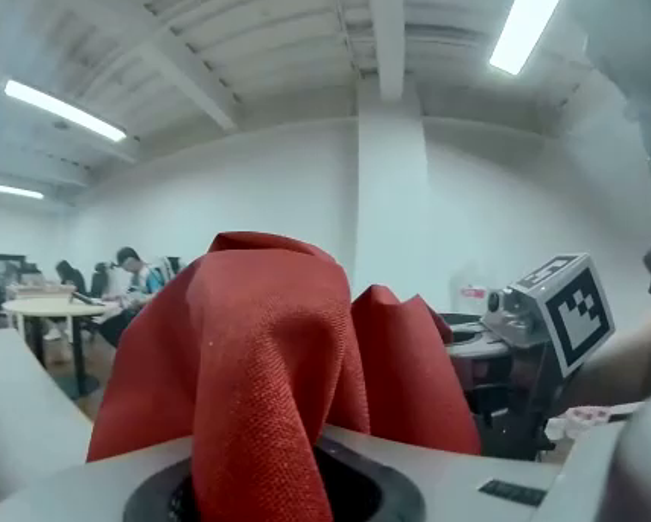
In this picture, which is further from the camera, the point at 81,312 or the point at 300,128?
the point at 300,128

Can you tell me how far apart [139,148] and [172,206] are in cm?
132.6

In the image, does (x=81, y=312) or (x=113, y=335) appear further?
(x=113, y=335)

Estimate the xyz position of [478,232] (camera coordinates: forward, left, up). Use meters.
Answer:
(1.981, -1.366, 0.289)

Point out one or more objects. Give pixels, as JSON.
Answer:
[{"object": "red tablecloth", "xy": [259, 432]}]

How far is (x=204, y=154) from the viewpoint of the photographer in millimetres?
2439

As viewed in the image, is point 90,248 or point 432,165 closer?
point 432,165

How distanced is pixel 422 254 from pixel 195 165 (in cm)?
263.2

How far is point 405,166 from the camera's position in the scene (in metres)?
1.93

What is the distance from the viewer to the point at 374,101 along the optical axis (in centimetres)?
198.2

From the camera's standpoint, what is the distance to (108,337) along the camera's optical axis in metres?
1.52

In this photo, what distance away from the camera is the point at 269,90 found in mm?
2142

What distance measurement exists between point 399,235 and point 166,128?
3060mm

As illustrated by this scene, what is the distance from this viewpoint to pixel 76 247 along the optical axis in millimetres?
2830

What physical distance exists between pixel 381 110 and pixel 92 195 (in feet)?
15.19

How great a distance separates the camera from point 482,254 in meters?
1.95

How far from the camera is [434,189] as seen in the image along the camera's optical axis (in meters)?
2.05

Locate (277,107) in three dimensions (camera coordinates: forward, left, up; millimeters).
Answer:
(2298, 441, 1686)
